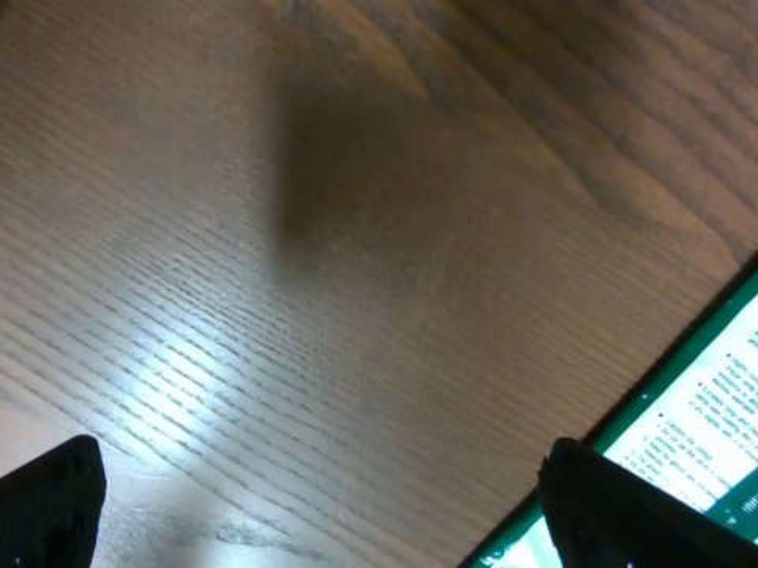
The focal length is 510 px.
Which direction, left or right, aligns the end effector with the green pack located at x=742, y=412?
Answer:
right
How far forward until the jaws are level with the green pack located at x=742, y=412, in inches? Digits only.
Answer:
3.3
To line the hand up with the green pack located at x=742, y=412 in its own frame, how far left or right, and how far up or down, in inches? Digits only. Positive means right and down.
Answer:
(6.5, 2.3)
